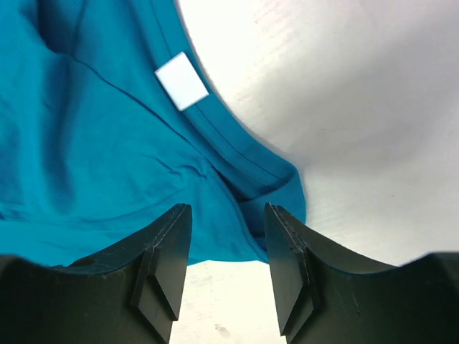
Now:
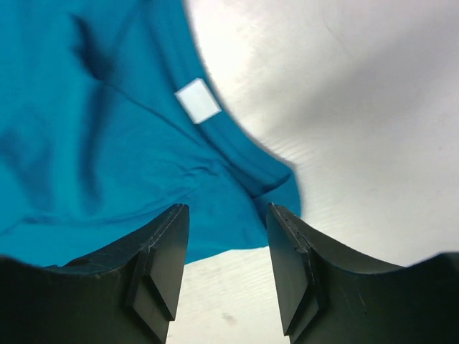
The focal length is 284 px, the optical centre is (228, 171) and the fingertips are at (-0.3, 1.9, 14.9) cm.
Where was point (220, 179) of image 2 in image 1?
[208, 180]
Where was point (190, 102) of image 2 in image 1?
[173, 83]
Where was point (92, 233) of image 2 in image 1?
[67, 233]
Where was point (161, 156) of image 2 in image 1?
[141, 150]
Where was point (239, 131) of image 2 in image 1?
[235, 121]
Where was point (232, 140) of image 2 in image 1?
[224, 132]
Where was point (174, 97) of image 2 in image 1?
[154, 77]
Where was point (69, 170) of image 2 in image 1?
[35, 161]
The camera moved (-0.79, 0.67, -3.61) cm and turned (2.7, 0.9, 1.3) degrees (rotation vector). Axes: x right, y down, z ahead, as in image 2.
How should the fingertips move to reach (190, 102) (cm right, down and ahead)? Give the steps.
Match in image 1: (173, 83)
Lens distortion: small
With the camera's turn undone = (173, 83) rotated by (-2.7, -0.9, -1.3) degrees = (167, 99)
Parallax in x = 167 - 190 = -23 px
Pixels from centre = 167 - 228 = -61 px
Depth = (focal length × move right - pixels from centre × move ahead) / parallax = (284 × (-0.79) - (-61) × (-3.61)) / (-23) = (-224.36 - 220.21) / (-23) = -444.57 / (-23) = 19.3 cm
Right of the camera = (x - centre x) × depth / focal length = (190 - 228) × 19.3 / 284 = -2.6 cm
Down from the camera = (y - centre y) × depth / focal length = (102 - 171) × 19.3 / 284 = -4.7 cm
From the fingertips = (right, down, depth) - fingertips = (-2.6, -4.7, 19.3) - (-0.3, 1.9, 14.9) = (-2.3, -6.6, 4.4) cm
Between the fingers? no
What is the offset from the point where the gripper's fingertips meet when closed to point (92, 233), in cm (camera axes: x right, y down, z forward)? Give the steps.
Match in image 1: (67, 233)
Lens distortion: small
With the camera's turn undone = (67, 233) rotated by (-2.7, -0.9, -1.3) degrees = (61, 252)
Parallax in x = 61 - 92 = -31 px
Pixels from centre = 61 - 228 = -167 px
Depth = (focal length × move right - pixels from centre × move ahead) / parallax = (284 × (-0.79) - (-167) × (-3.61)) / (-31) = (-224.36 - 602.87) / (-31) = -827.23 / (-31) = 26.7 cm
Right of the camera ≈ -12.9 cm
Down from the camera ≈ 6.0 cm
From the fingertips = (right, down, depth) - fingertips = (-12.9, 6.0, 26.7) - (-0.3, 1.9, 14.9) = (-12.6, 4.1, 11.8) cm
Between the fingers? no
